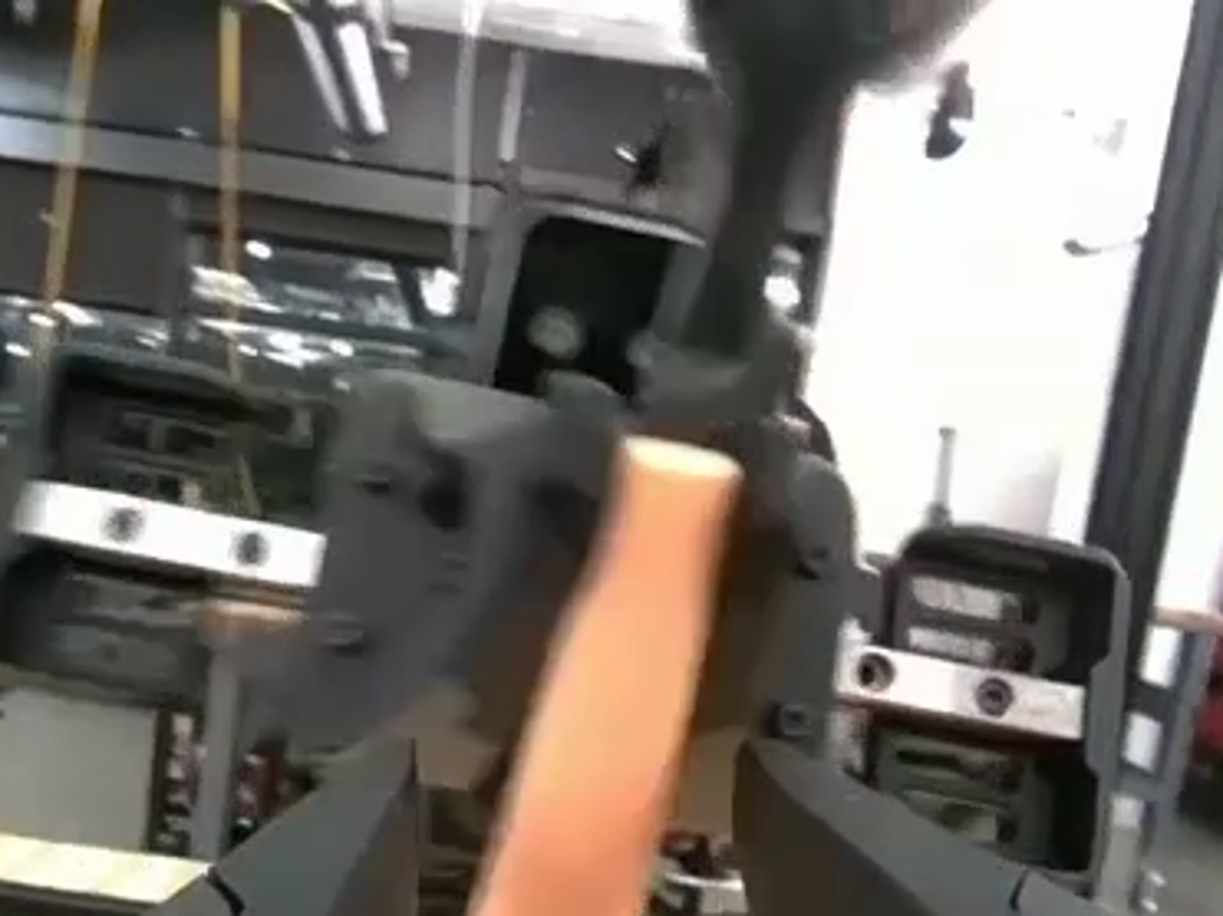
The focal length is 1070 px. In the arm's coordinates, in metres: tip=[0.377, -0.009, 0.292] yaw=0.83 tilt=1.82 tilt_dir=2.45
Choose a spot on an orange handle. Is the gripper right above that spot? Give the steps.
Orange handle: at (568, 759)
Spot straight below the gripper: (577, 789)
Offset right in the image: about -0.001 m
Offset up in the image: about 0.001 m
Image right, in the arm's axes = (cos(yaw), sin(yaw)) = (cos(0.83), sin(0.83)) = (0.675, 0.738)
Image up, in the arm's axes = (-sin(yaw), cos(yaw)) = (-0.738, 0.675)
Move = offset right * image right + offset up * image up = -0.001 * (0.675, 0.738) + 0.001 * (-0.738, 0.675) = (-0.001, 0.000) m
New position = tip + move = (0.377, -0.009) + (-0.001, 0.000) = (0.376, -0.009) m
Length of the move = sqrt((-0.001)^2 + 0.000^2) = 0.001 m
Lined up (within 0.02 m)? 0.001 < 0.02, so yes
